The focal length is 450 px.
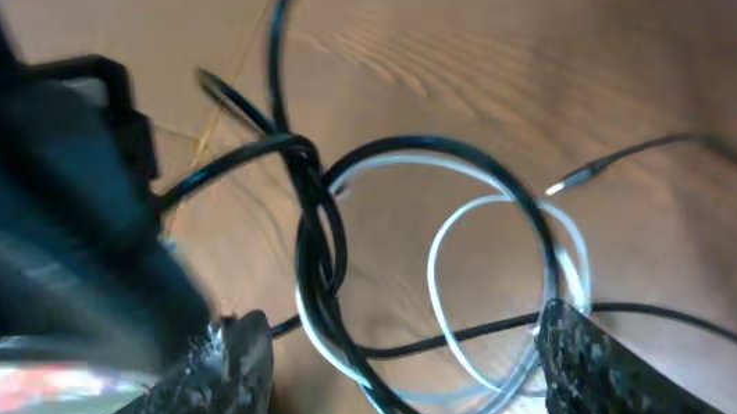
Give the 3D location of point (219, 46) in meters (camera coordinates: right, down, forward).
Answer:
(-0.268, -0.290, 0.818)

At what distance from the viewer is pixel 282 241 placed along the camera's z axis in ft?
1.95

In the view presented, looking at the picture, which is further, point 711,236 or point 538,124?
point 538,124

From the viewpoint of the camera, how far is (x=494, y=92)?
38.1cm

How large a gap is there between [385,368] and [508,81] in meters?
0.28

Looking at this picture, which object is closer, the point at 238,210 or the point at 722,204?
the point at 722,204

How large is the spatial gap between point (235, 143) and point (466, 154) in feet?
1.64

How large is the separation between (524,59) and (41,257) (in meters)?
0.36

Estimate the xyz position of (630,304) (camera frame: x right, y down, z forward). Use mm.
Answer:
(161, 60, 268)

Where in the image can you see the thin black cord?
[319, 242]

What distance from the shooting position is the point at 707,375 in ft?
0.76

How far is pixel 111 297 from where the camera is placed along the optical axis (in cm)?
10.2

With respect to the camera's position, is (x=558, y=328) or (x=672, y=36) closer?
(x=558, y=328)

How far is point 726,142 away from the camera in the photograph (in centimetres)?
24.5

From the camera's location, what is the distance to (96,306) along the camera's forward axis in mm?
101

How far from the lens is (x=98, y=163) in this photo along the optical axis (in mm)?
117

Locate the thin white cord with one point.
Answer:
[433, 268]

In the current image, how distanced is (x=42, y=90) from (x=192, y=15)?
75.0cm

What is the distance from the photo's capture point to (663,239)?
26.0 cm
